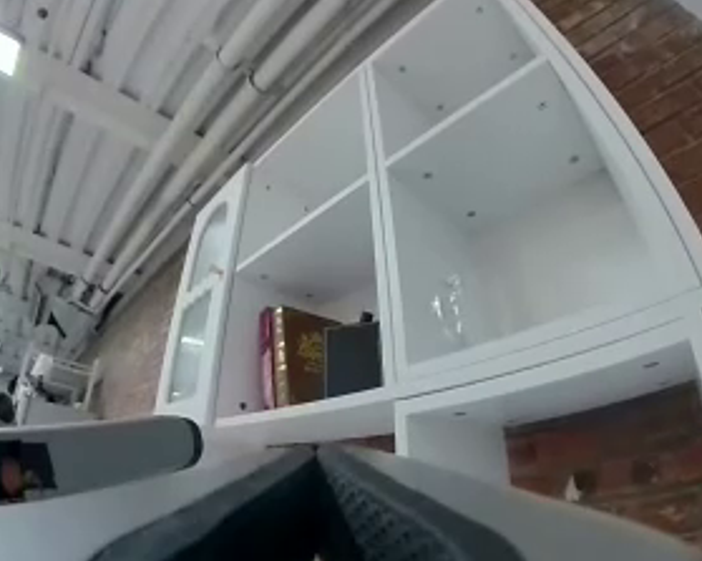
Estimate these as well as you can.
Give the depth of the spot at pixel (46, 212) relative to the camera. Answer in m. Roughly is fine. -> 2.60
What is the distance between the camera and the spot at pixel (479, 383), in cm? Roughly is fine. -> 33
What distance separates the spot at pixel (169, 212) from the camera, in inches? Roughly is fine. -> 83
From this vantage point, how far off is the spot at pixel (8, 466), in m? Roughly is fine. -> 0.11
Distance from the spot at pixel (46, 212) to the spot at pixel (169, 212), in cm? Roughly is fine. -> 155
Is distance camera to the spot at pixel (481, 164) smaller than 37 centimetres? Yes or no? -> no
